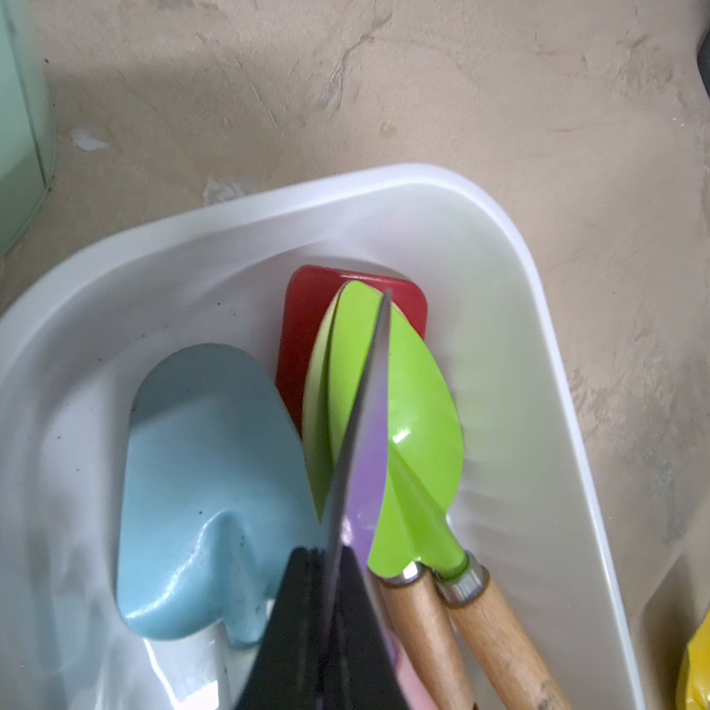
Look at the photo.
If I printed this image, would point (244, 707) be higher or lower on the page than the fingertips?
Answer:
Lower.
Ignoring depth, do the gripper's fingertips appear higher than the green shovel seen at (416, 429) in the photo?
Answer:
No.
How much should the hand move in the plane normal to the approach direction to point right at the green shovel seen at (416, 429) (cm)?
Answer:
Right 3.5 cm, then down 2.1 cm.
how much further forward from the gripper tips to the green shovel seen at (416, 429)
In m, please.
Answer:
Around 0.069 m.
